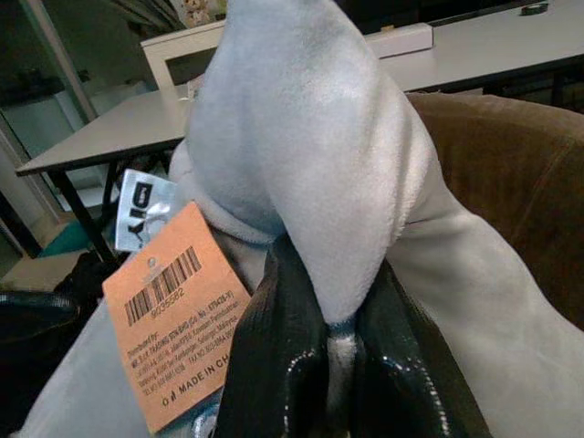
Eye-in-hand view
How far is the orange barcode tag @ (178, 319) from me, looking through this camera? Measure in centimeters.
11 centimeters.
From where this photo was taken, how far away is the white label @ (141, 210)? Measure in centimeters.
13 centimeters.
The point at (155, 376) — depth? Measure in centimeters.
10 centimeters.
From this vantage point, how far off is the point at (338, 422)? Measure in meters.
0.07 meters.
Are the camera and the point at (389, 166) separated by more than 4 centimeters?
Yes.
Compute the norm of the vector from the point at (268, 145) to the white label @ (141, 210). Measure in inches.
3 inches.
